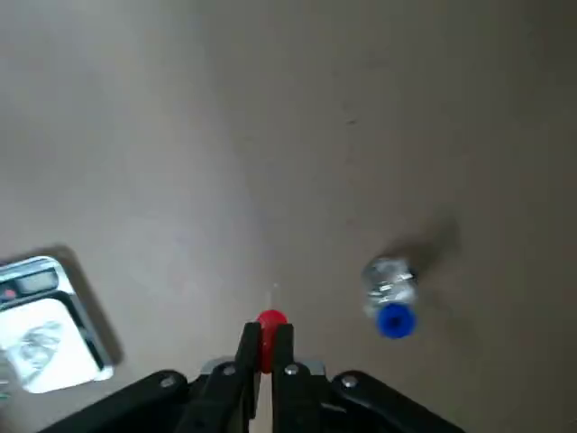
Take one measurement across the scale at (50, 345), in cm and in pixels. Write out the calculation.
Real span ~ 19.8 cm
Edge pixels: (9, 264), (71, 385)
Apparent span = sqrt((71 - 9)**2 + (385 - 264)**2) = 136 px
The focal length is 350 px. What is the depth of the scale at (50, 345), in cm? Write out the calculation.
Depth = focal length * real span / apparent span = 350 * 19.8 / 136 = 51.0 cm
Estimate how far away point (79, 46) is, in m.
0.40
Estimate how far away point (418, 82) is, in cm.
36.9
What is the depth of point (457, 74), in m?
0.36
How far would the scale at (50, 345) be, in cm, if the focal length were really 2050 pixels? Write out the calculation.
Depth = focal length * real span / apparent span = 2050 * 19.8 / 136 = 298.5 cm
